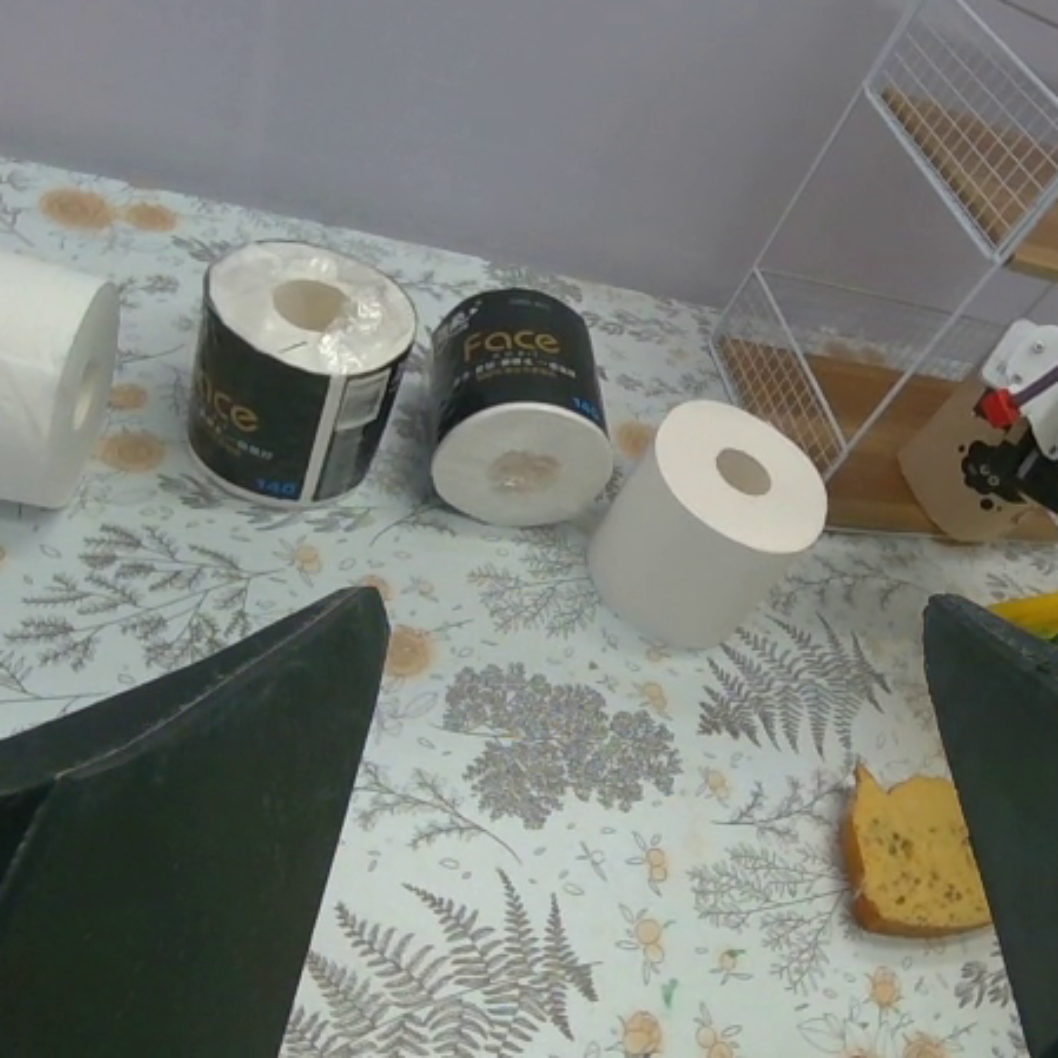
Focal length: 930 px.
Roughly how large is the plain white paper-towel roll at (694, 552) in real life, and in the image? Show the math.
Physical span ~ 14.3 cm
Endpoints: (645, 633), (771, 428)
Apparent span = sqrt((771 - 645)**2 + (633 - 428)**2) = 241 px
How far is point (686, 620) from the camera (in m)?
0.535
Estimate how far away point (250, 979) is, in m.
0.103
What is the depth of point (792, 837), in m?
0.503
